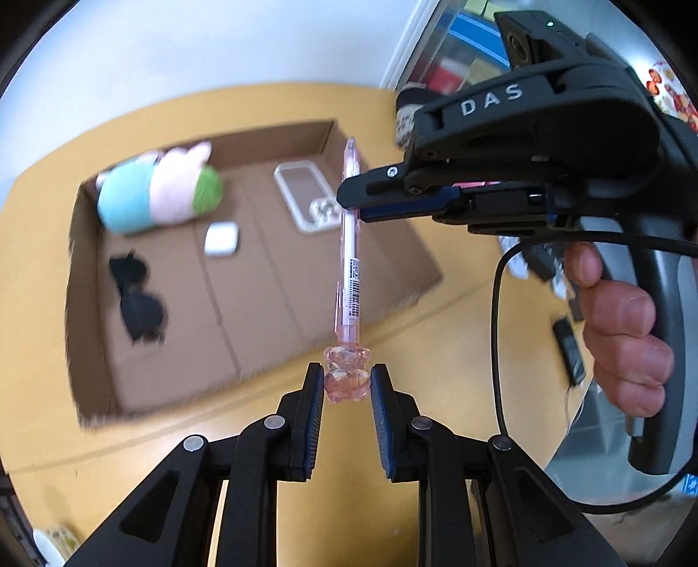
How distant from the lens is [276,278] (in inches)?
13.52

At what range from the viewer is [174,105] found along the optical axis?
1.429 ft

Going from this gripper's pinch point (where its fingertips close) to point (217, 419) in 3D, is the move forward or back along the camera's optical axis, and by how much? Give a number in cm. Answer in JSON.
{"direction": "forward", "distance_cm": 12.3}

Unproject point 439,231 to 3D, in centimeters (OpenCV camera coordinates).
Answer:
(18.1, -12.8, 48.2)

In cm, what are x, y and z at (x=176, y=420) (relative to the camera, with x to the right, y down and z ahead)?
(-19.3, 14.0, 23.6)

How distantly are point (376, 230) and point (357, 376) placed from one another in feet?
1.039

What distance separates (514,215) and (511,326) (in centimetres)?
42.3

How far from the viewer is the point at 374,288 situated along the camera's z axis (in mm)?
381

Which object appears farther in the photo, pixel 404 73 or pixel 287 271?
pixel 404 73

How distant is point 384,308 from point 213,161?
1.195 ft

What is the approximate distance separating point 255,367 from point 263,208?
0.238 m

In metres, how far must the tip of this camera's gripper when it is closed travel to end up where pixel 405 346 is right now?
0.247

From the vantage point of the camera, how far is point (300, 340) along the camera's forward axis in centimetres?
32.1

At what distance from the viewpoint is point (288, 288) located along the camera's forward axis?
0.343 meters

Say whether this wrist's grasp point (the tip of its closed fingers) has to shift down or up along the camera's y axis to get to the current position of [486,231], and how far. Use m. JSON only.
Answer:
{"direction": "up", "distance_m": 0.076}

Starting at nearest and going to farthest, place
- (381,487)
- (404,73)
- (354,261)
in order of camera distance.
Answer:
(354,261), (381,487), (404,73)

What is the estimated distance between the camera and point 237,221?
14.15 inches

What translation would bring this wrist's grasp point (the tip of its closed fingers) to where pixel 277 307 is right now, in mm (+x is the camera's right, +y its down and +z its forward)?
(-85, -23, 198)

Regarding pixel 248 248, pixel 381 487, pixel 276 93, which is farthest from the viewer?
pixel 276 93

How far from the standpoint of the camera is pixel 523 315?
47.5 cm

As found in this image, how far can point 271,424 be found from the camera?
0.077m

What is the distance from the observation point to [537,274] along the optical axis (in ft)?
1.800

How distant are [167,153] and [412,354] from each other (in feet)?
1.495

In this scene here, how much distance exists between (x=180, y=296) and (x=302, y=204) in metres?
0.231

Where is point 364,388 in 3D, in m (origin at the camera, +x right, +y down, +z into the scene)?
(0.009, 0.044, 0.124)

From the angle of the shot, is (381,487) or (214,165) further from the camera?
(214,165)

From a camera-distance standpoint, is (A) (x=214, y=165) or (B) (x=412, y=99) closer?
(A) (x=214, y=165)
